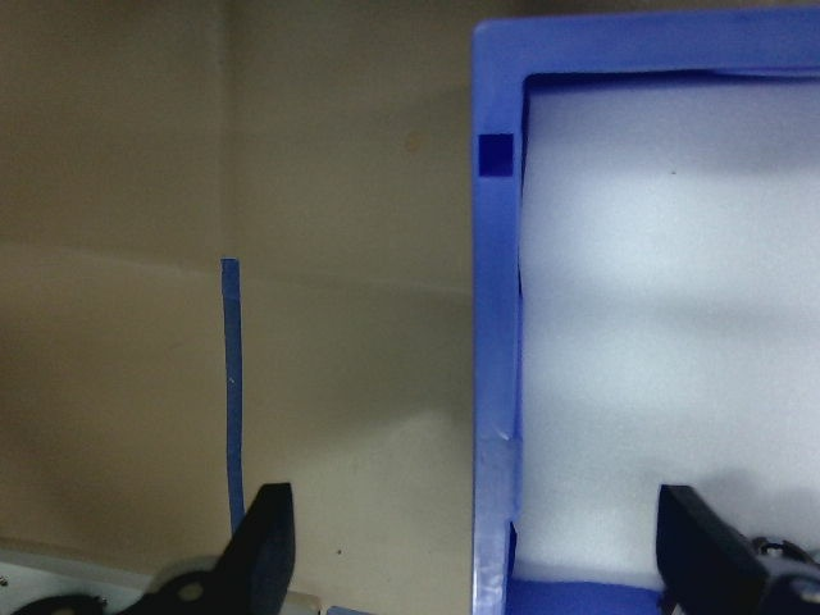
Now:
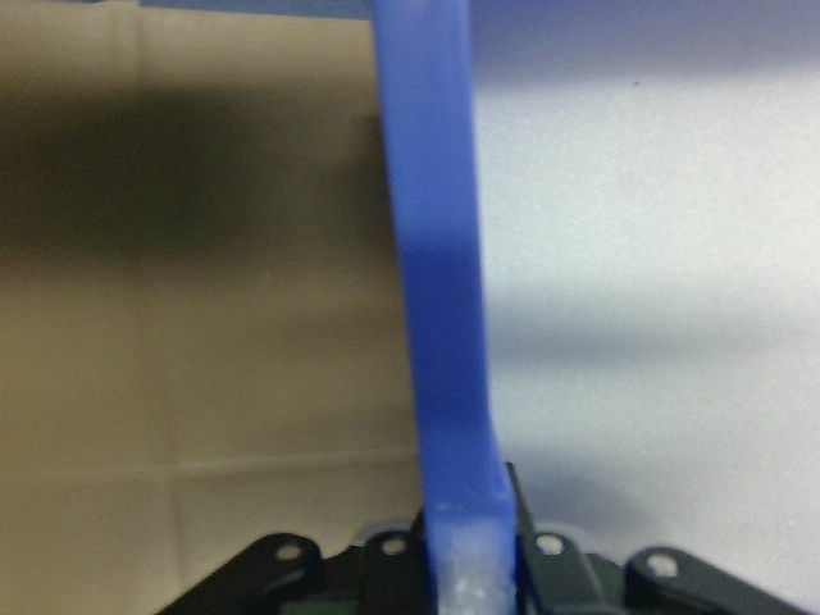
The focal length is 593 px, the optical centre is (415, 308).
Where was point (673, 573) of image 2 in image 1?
on the gripper
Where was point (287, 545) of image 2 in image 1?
on the gripper
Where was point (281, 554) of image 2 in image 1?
on the gripper
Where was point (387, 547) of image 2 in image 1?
on the gripper
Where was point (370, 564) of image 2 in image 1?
on the gripper
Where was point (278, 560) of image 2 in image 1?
on the gripper
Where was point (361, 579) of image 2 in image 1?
on the gripper
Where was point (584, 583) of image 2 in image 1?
on the gripper
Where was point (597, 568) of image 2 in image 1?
on the gripper
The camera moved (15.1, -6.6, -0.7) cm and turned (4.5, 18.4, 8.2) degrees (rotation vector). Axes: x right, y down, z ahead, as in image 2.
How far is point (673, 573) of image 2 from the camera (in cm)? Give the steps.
Same point in image 1: it moves with the camera, so can't triangulate
Depth ≈ 10.2 cm
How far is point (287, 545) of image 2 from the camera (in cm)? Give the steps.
Same point in image 1: it moves with the camera, so can't triangulate
Depth ≈ 11.2 cm
